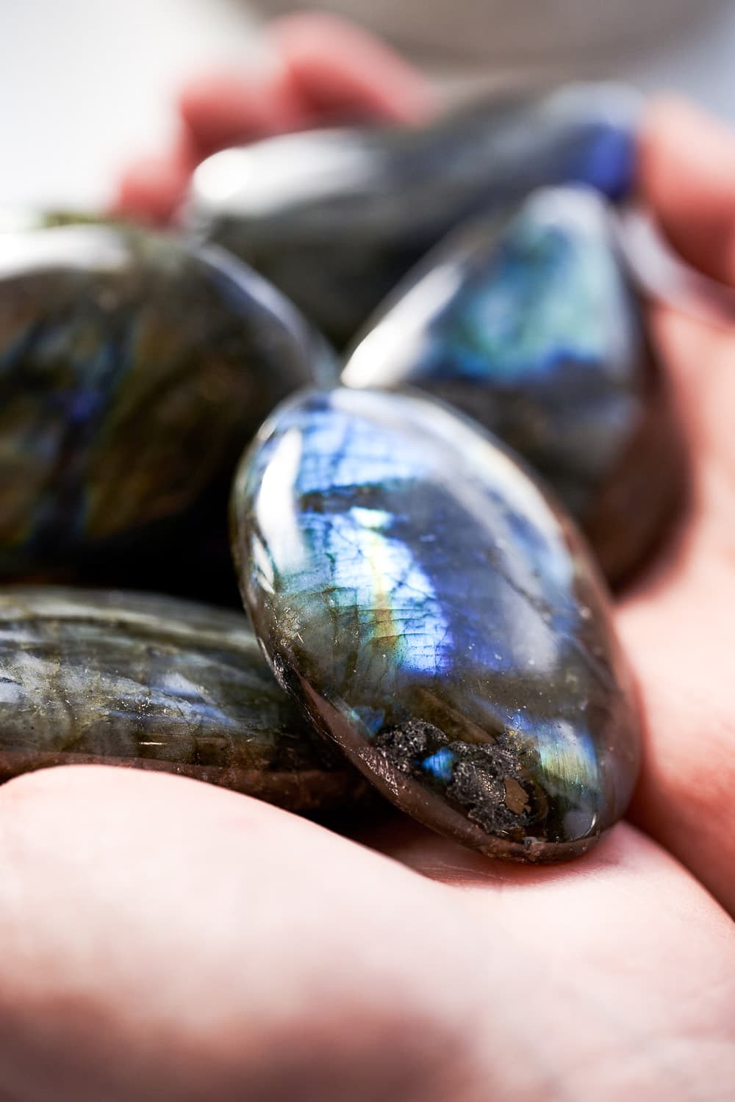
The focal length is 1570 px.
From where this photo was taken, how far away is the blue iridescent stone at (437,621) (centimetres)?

about 13.4cm

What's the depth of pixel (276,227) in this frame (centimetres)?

about 19.2cm

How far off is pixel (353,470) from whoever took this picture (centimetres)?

about 14.0cm

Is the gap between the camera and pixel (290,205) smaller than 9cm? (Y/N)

N

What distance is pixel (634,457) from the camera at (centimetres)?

about 16.9cm

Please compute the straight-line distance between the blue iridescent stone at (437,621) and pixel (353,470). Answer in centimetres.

about 1.6cm

